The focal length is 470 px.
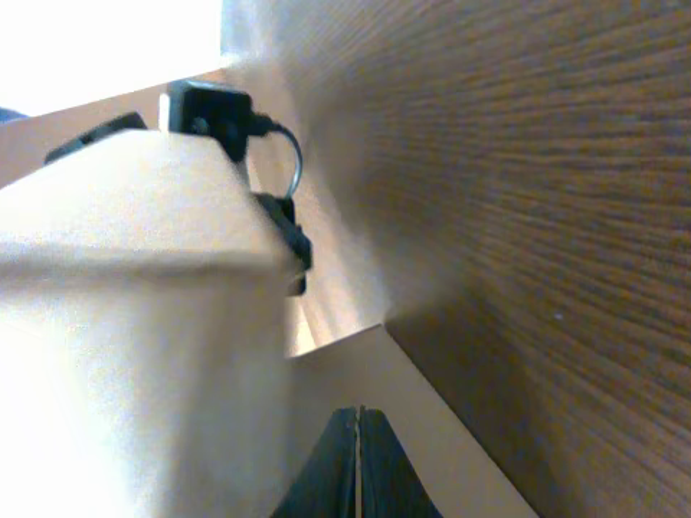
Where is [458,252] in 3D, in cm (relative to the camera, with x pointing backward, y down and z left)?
(-15.3, -0.2, -3.7)

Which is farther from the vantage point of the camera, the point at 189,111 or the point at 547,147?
the point at 189,111

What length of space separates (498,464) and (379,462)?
134mm

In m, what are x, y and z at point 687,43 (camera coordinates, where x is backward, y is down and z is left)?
(-0.060, -0.029, -0.046)

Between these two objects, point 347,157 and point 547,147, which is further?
point 347,157

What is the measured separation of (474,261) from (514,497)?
0.091 m

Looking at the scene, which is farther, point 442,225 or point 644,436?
point 442,225

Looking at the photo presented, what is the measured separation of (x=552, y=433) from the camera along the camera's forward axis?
13.2cm

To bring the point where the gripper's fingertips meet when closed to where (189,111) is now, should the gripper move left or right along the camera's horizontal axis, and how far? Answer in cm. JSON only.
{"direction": "left", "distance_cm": 9.0}

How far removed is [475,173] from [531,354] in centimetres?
5.2

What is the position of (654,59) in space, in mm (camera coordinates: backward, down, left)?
(-66, -29, -45)

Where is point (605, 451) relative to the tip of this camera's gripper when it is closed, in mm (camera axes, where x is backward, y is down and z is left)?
(-14, 11, -59)

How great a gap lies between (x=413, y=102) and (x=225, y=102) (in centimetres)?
16.1

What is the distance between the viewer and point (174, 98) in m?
0.270

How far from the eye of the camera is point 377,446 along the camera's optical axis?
7.4 cm

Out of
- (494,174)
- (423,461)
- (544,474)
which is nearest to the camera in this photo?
(494,174)

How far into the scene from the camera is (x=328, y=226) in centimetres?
36.0

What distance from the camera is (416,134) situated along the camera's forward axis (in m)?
0.154

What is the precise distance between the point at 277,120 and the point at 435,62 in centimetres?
32.1

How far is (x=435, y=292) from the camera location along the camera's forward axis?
0.606 ft

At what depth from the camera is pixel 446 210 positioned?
15.1 centimetres

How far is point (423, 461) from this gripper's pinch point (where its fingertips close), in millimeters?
106

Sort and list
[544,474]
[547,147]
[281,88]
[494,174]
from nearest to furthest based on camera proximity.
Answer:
1. [547,147]
2. [494,174]
3. [544,474]
4. [281,88]

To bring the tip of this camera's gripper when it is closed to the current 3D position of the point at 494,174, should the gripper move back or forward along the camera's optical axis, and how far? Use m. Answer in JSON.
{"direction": "forward", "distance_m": 0.021}

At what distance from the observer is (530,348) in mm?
127

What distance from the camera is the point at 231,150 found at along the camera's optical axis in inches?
11.22

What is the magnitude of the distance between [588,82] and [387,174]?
117mm
